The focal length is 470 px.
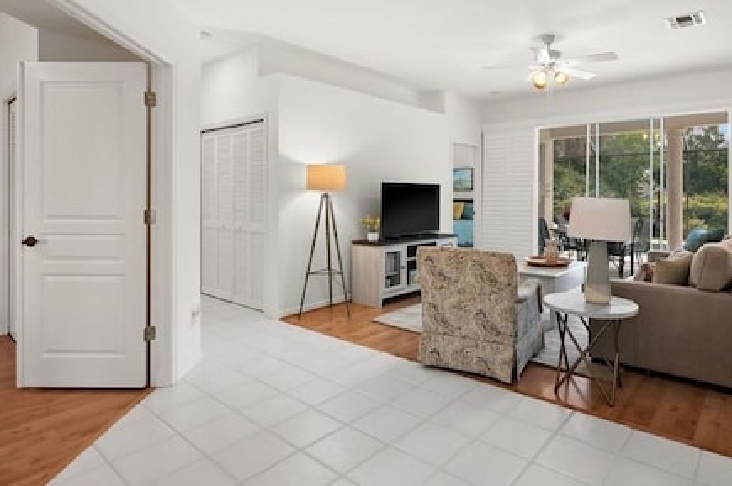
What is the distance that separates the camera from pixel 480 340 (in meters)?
3.15

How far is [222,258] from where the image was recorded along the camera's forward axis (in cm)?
567

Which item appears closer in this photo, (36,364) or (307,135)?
(36,364)

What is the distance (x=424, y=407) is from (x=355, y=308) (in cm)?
244

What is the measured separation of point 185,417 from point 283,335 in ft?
4.94

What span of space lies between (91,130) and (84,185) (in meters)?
0.35

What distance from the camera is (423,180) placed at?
6.41 m

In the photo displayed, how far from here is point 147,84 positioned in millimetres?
3068

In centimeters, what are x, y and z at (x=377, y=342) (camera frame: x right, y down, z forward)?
(13, 82, 404)

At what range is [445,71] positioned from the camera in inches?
224

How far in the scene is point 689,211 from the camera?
591cm

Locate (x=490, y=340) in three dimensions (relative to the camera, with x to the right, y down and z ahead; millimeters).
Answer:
(846, 642, 3104)

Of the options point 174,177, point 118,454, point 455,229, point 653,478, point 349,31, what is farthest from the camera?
point 455,229

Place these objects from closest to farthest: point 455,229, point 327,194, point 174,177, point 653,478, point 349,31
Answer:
point 653,478
point 174,177
point 349,31
point 327,194
point 455,229

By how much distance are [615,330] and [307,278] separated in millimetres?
3022

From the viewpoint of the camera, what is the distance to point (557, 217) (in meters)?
7.01

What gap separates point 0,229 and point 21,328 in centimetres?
175

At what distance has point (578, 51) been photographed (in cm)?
460

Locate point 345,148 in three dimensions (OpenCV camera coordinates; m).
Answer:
(-0.21, -1.10, 5.36)

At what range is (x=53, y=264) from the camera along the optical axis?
126 inches

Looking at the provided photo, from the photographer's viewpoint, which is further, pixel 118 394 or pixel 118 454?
pixel 118 394

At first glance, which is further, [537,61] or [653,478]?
[537,61]

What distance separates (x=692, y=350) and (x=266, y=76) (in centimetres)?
448
